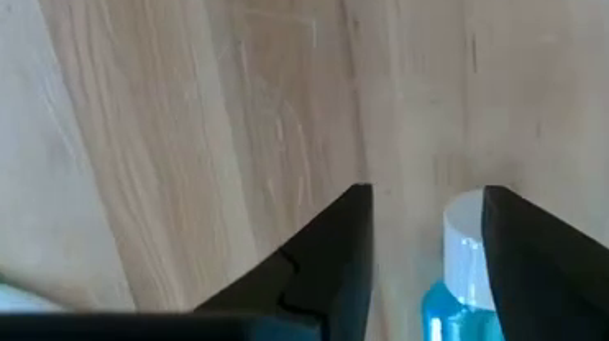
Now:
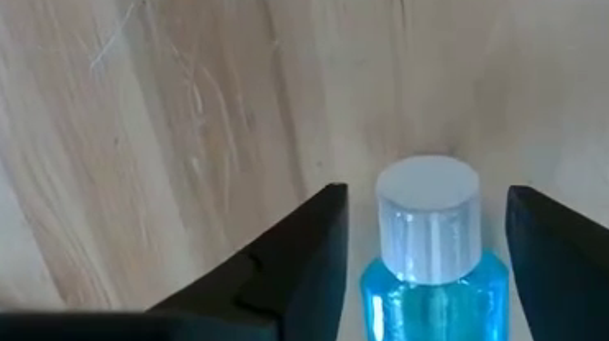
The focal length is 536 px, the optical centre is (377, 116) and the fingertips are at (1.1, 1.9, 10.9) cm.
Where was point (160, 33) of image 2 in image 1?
[251, 69]
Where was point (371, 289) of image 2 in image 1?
[432, 311]
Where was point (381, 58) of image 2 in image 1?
[452, 98]
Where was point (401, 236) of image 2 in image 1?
[465, 263]
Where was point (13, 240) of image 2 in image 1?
[97, 248]
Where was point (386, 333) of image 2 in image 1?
out of view
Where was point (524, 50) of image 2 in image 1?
[585, 96]
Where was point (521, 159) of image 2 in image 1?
[579, 196]
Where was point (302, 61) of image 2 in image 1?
[379, 98]
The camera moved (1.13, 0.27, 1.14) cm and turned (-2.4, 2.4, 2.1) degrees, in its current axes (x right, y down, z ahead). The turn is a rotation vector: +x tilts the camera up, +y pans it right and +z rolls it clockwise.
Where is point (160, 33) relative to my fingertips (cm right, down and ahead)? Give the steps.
Same point in image 1: (251, 69)
Lens distortion: small
Without the rotation = (251, 69) rotated by (2.4, -2.4, -2.1) degrees = (224, 51)
Disparity in x = 224 − 160 = 64 px
Pixels from centre = 224 − 377 = -153 px
Depth = (focal length × move right − pixels from centre × move ahead) / disparity = (536 × 1.13 − (-153) × 1.14) / 64 = (605.68 − (-174.42)) / 64 = 780.1 / 64 = 12.2 cm
Right of the camera = (x − centre x) × depth / focal length = (160 − 377) × 12.2 / 536 = -4.9 cm
Down from the camera = (y − centre y) × depth / focal length = (33 − 116) × 12.2 / 536 = -1.9 cm
Offset = (right, down, depth) − fingertips = (-4.9, -1.9, 12.2) − (1.1, 1.9, 10.9) = (-6.0, -3.8, 1.3) cm
Between the fingers? no
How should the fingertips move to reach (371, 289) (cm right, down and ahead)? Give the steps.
Same point in image 1: (432, 311)
Lens distortion: small
Without the rotation = (432, 311) rotated by (2.4, -2.4, -2.1) degrees = (415, 284)
Disparity in x = 415 − 371 = 44 px
Pixels from centre = 415 − 377 = 38 px
Depth = (focal length × move right − pixels from centre × move ahead) / disparity = (536 × 1.13 − 38 × 1.14) / 44 = (605.68 − 43.32) / 44 = 562.36 / 44 = 12.8 cm
Right of the camera = (x − centre x) × depth / focal length = (371 − 377) × 12.8 / 536 = -0.1 cm
Down from the camera = (y − centre y) × depth / focal length = (289 − 116) × 12.8 / 536 = 4.1 cm
Offset = (right, down, depth) − fingertips = (-0.1, 4.1, 12.8) − (1.1, 1.9, 10.9) = (-1.2, 2.2, 1.9) cm
Between the fingers? no
